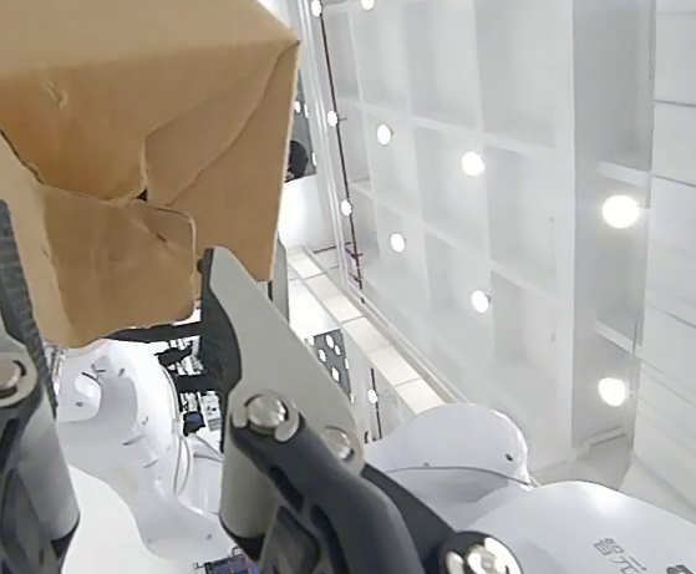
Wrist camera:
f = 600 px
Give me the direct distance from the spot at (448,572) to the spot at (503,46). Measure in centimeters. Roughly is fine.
547 cm
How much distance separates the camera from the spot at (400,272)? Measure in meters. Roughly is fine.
7.37 m
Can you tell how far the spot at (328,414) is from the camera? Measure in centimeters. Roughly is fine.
10 cm
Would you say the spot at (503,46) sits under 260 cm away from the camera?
no
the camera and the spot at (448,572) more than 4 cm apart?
yes
